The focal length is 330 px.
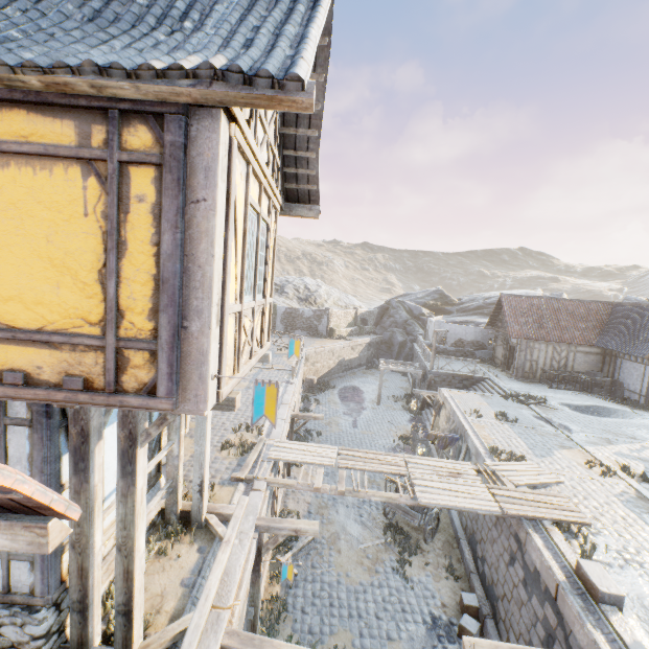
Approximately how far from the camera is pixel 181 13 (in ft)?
12.7

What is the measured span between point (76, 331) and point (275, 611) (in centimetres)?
948

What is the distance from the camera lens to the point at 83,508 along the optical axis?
427 cm

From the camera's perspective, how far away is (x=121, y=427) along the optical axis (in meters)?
4.16

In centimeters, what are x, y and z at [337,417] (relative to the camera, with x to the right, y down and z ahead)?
(84, 631, 2272)

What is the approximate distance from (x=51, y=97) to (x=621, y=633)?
10.6 metres

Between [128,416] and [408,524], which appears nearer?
[128,416]

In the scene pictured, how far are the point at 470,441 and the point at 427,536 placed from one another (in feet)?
12.3

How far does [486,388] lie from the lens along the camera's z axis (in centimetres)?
2254

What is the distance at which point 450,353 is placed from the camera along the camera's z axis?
30.6 metres

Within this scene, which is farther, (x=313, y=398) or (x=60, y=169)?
(x=313, y=398)

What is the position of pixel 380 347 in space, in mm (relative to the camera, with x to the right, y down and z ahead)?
(6599, 2691, 39279)

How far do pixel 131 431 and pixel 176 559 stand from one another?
3887 mm

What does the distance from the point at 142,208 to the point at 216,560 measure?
244 inches

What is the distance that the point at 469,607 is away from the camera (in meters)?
9.19

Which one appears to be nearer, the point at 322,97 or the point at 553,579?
the point at 322,97

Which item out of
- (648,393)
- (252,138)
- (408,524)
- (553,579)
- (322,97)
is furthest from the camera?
(648,393)

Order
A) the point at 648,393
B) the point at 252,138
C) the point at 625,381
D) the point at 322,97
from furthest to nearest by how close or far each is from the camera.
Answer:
the point at 625,381 > the point at 648,393 > the point at 322,97 > the point at 252,138

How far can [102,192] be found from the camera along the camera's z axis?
322 centimetres

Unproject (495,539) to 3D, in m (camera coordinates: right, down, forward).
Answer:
(4.98, 6.26, 9.78)

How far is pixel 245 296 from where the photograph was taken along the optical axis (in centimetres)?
477

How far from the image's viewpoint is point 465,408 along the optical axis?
662 inches

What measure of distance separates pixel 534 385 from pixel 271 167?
77.9 feet
